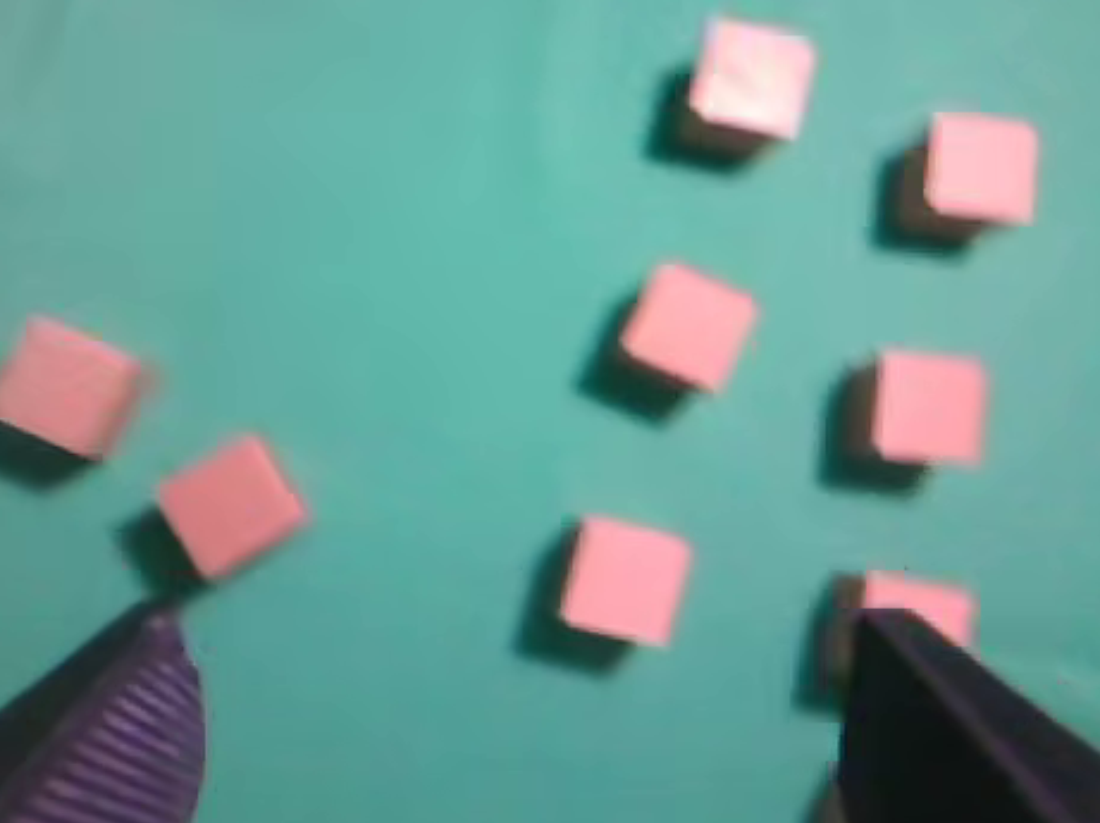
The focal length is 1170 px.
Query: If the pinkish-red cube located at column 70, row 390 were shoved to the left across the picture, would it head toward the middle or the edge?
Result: The edge.
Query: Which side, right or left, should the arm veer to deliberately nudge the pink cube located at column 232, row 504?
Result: Left.
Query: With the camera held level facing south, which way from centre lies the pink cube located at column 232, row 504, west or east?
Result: East.
